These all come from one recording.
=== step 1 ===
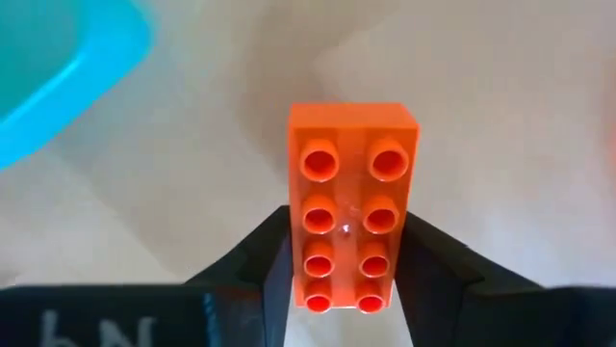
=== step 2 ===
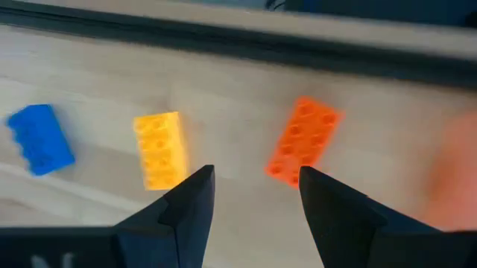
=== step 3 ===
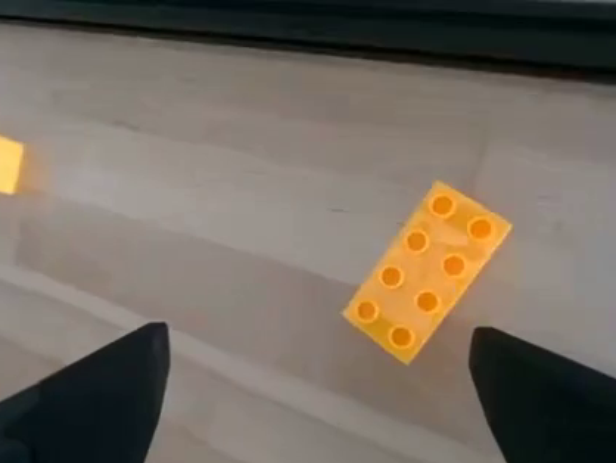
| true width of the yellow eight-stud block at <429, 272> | 32 mm |
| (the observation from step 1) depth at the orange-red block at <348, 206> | 82 mm |
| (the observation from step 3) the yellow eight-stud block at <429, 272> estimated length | 64 mm |
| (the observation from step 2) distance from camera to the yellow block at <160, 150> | 200 mm |
